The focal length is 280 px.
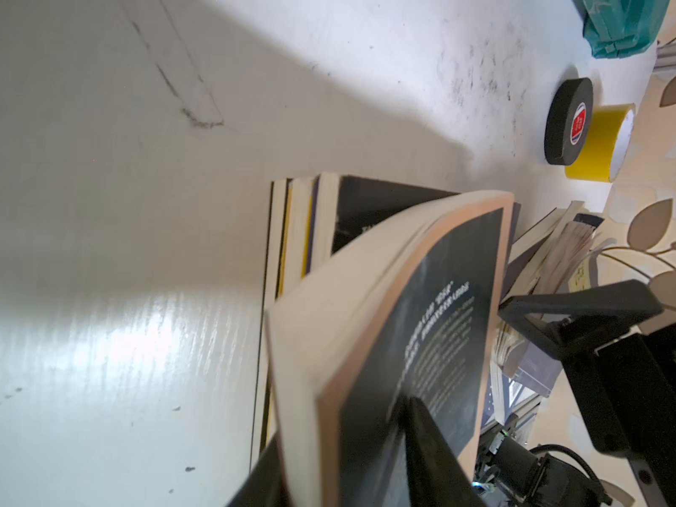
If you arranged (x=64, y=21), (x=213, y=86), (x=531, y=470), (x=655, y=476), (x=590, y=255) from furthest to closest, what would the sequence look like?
(x=531, y=470) > (x=590, y=255) > (x=655, y=476) > (x=213, y=86) > (x=64, y=21)

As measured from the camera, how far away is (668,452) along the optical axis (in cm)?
14.2

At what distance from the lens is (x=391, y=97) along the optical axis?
0.538 ft

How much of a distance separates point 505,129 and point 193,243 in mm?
268

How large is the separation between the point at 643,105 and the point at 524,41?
24.70 inches

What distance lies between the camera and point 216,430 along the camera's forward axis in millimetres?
153

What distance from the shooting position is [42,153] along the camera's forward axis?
0.094m

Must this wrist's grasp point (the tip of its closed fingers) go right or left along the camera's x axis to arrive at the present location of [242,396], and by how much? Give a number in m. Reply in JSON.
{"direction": "left", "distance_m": 0.058}

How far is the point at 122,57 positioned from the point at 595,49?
46.2 centimetres

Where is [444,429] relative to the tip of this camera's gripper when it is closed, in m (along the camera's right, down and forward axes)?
(0.039, 0.021, 0.025)

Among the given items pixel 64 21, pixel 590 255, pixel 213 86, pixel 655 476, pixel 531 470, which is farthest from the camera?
pixel 531 470

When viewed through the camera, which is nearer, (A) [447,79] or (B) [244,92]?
(B) [244,92]

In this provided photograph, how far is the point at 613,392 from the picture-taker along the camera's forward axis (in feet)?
0.553

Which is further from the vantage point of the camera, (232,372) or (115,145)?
(232,372)

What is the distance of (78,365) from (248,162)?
97 mm

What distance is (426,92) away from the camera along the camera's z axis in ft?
0.589

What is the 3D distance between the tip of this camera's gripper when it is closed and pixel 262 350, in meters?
0.078

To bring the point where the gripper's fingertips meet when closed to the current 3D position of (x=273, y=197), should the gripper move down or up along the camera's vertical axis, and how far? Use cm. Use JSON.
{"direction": "up", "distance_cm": 7.5}

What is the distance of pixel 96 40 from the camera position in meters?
0.093

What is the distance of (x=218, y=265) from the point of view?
0.434ft

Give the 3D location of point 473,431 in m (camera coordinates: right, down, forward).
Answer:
(0.078, 0.096, 0.157)

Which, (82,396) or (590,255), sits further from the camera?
(590,255)

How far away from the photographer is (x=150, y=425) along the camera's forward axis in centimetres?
13.3

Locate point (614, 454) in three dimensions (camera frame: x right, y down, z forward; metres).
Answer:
(0.169, 0.115, 0.159)

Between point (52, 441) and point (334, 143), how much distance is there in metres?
0.163

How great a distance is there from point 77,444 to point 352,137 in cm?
17.4

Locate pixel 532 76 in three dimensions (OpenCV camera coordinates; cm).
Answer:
(18.4, -15.6, 25.2)
